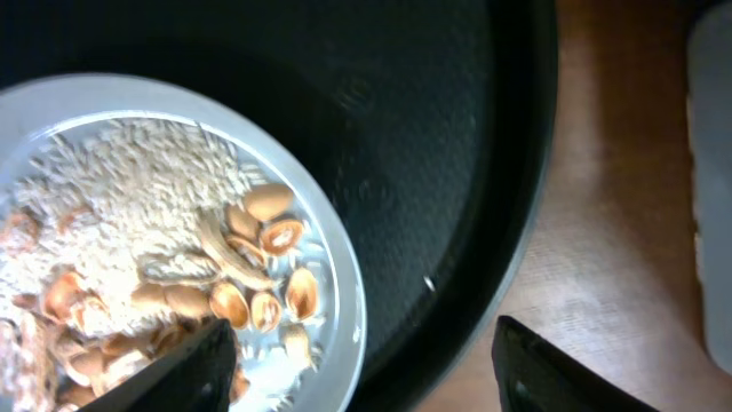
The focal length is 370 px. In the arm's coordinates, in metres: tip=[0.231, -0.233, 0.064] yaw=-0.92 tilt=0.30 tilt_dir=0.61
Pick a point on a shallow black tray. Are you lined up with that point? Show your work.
Shallow black tray: pixel (400, 89)
Spot straight below the gripper: (363, 256)
Offset right in the image ≈ 0.015 m
Offset up in the image ≈ 0.072 m
Image right, in the arm's axes = (cos(yaw), sin(yaw)) = (cos(-0.92), sin(-0.92)) = (0.606, -0.796)
Image up, in the arm's axes = (-sin(yaw), cos(yaw)) = (0.796, 0.606)
Move = offset right * image right + offset up * image up = 0.015 * (0.606, -0.796) + 0.072 * (0.796, 0.606) = (0.066, 0.032) m
New position = tip + move = (0.231, -0.233) + (0.066, 0.032) = (0.297, -0.201) m
Distance to move = sqrt(0.066^2 + 0.032^2) = 0.073 m
Lined up (within 0.02 m)? 0.073 >= 0.02, so no
